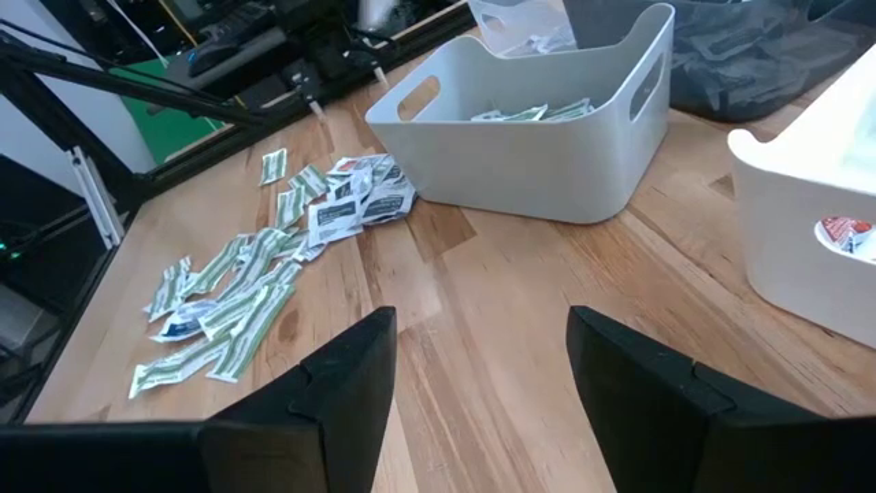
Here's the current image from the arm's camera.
- Euclidean distance to the white bin at <808, 218> from fingertips: 13cm.
